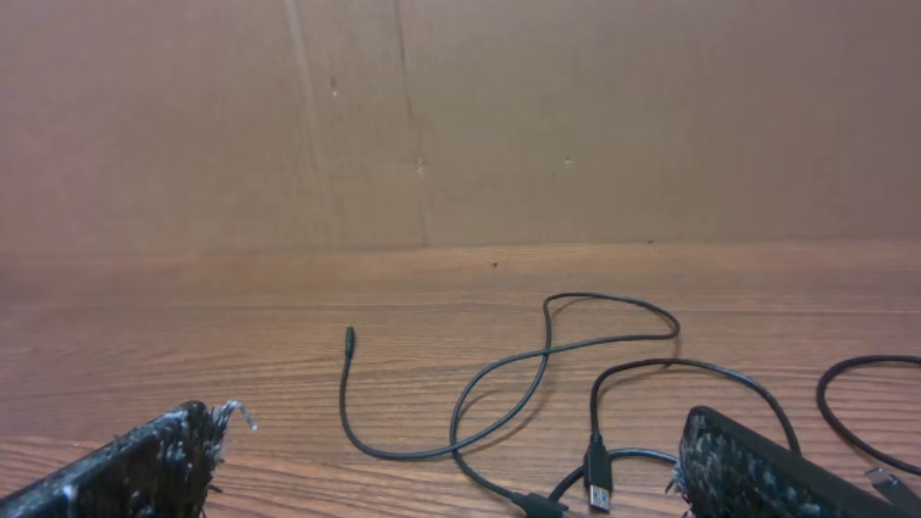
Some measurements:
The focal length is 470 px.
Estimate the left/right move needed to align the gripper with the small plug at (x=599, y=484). 8.6 centimetres right
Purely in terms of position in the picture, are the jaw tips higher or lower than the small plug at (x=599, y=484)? higher
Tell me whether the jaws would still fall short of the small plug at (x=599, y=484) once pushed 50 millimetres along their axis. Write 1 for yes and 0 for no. 1
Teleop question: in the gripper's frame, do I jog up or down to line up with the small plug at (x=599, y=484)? down
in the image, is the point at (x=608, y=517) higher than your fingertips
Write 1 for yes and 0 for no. 0
